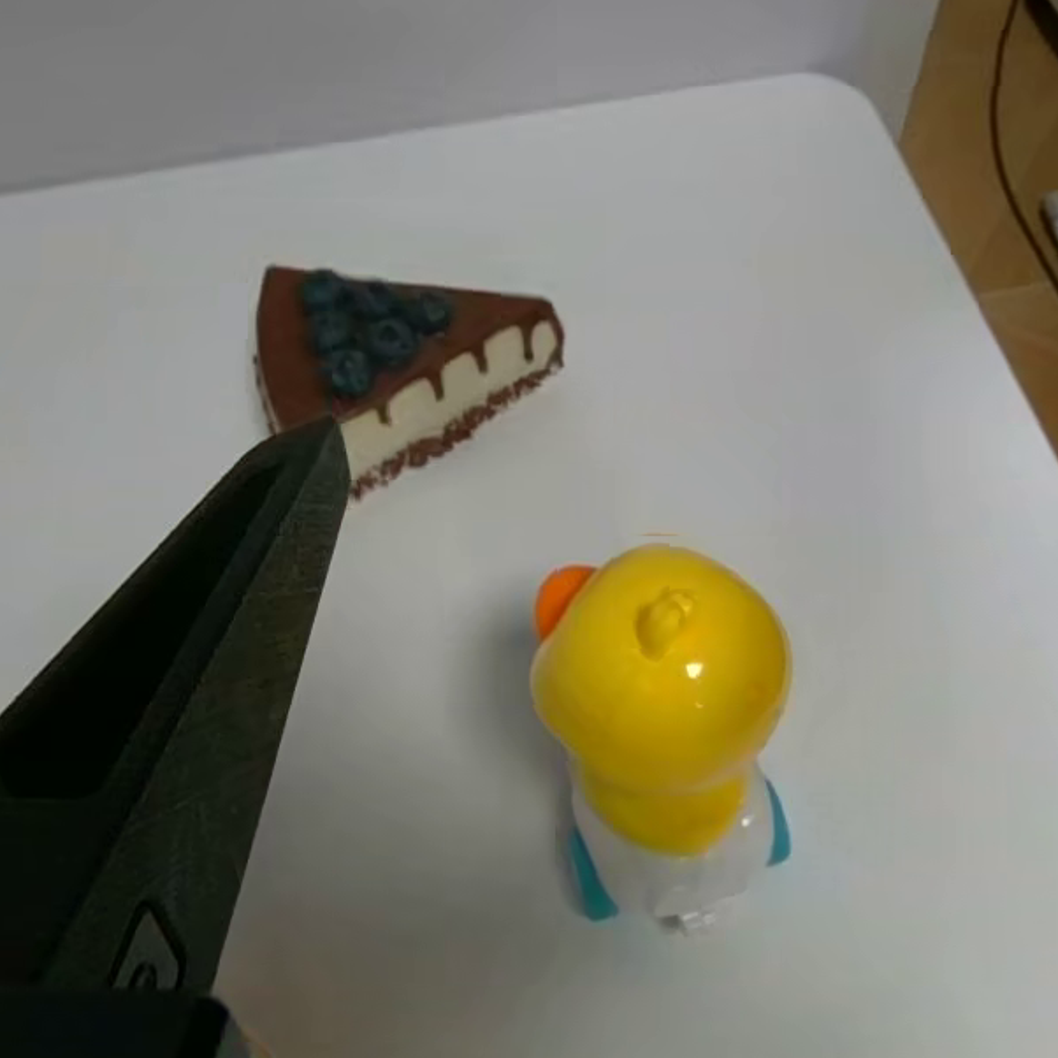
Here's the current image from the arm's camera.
Prompt: Let's figure out how wide the yellow duck toy is. Roughly is fine.
Response: Around 4 centimeters

Prompt: Where along the depth axis is the yellow duck toy, counting from the camera? Roughly is fine.
Response: Around 22 centimeters

